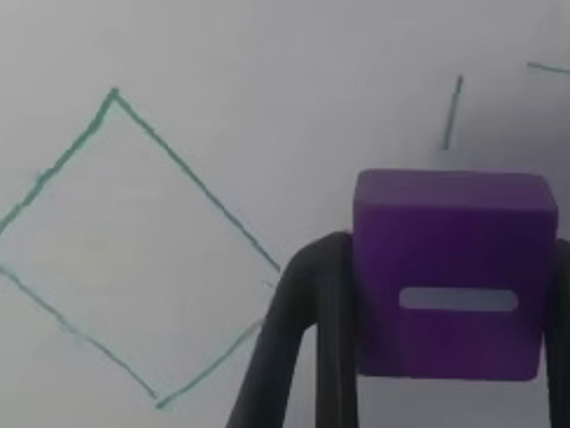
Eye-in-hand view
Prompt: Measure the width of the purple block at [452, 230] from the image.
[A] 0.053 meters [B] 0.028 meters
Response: B

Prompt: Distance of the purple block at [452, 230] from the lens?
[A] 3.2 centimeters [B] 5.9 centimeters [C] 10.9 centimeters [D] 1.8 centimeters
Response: C

